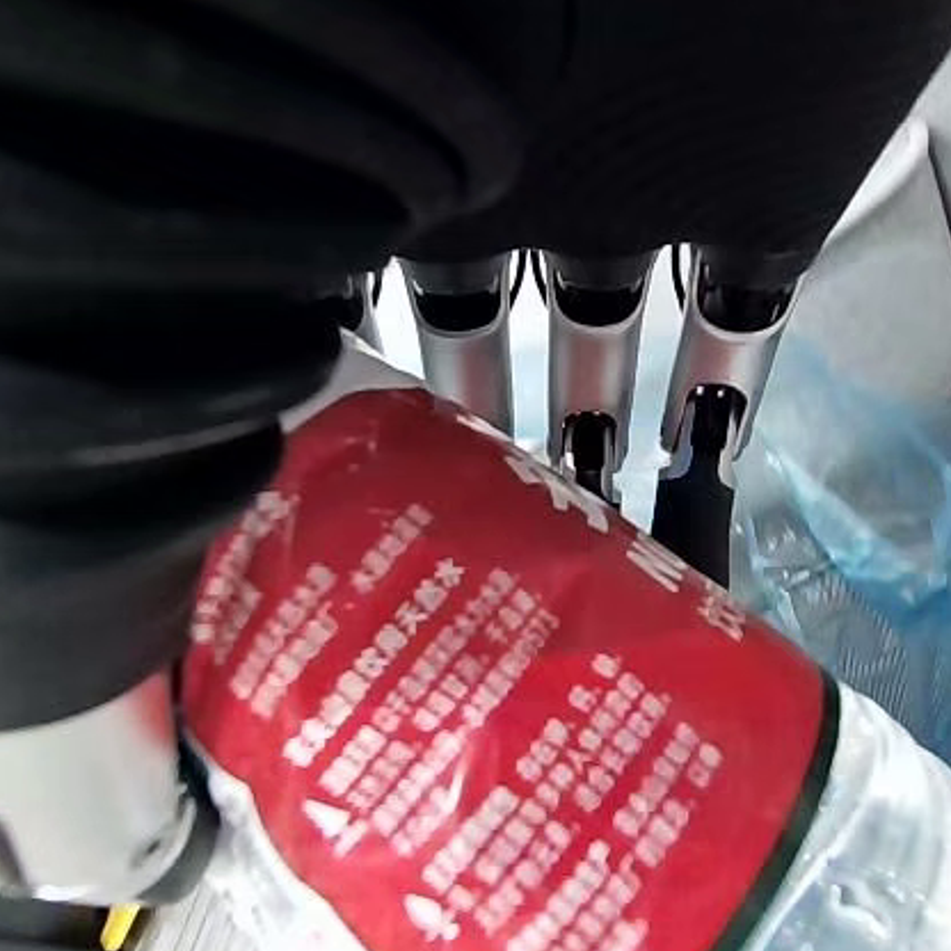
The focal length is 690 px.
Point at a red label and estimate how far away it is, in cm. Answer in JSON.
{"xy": [513, 737], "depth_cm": 7.5}
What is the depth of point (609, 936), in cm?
6.9
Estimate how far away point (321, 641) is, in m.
0.077
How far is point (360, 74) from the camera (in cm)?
4.3
